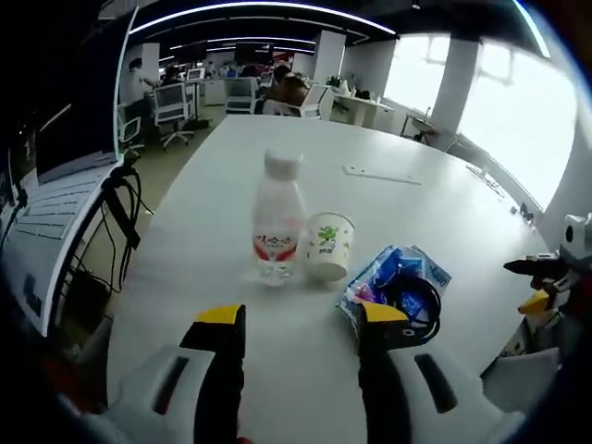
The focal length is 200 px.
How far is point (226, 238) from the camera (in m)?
0.295
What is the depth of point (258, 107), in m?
2.267
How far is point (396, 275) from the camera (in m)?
0.249
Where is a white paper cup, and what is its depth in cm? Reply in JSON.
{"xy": [329, 238], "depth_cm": 25.0}
